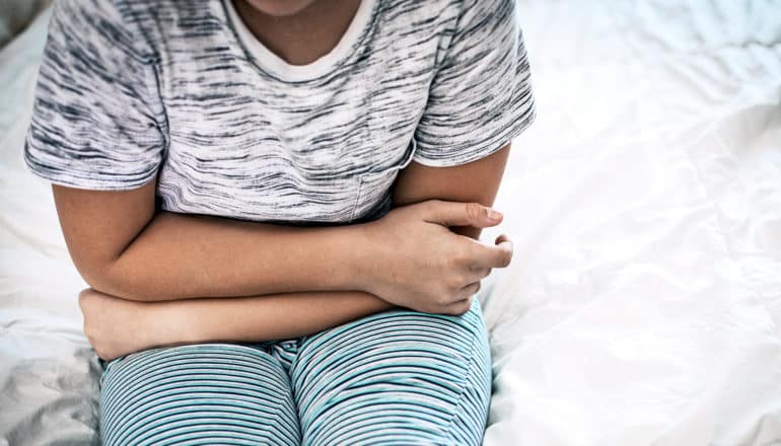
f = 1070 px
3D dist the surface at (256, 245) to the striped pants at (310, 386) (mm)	123
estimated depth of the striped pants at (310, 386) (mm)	874
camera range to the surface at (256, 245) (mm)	877
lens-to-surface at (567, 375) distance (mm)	892
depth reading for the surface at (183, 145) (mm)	811
